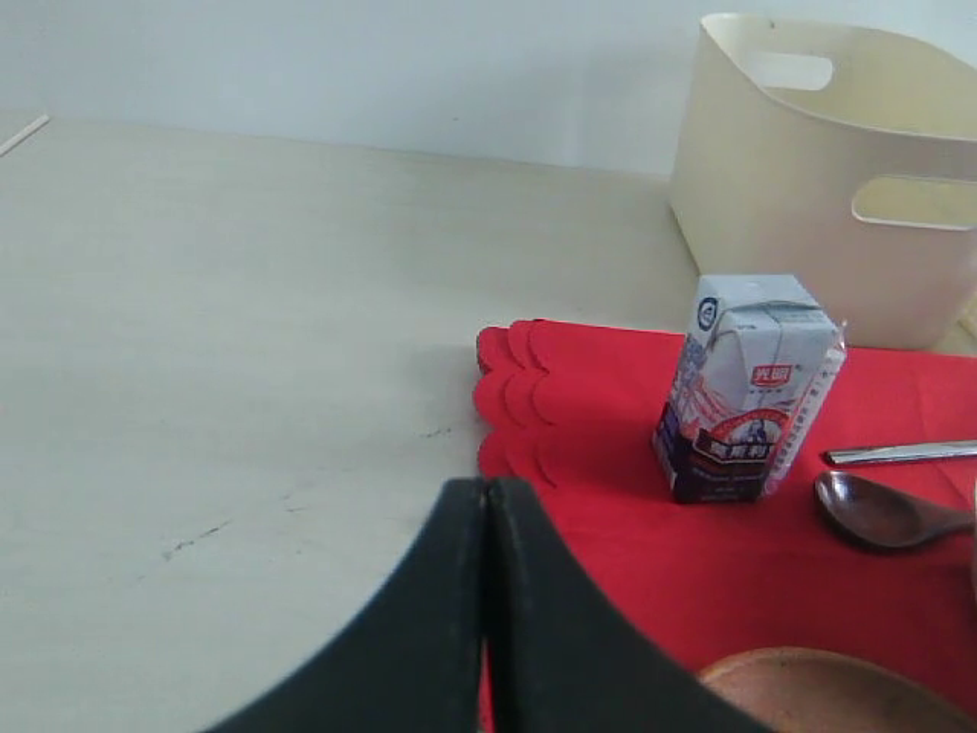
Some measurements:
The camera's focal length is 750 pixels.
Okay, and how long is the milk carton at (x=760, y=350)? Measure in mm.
I make the milk carton at (x=760, y=350) about 106 mm.
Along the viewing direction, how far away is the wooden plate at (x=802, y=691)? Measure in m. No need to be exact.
Somewhere near 0.28 m.
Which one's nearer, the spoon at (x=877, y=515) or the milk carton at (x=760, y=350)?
The milk carton, by the look of it.
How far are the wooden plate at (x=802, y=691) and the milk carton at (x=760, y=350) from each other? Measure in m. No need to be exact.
Looks like 0.12 m.
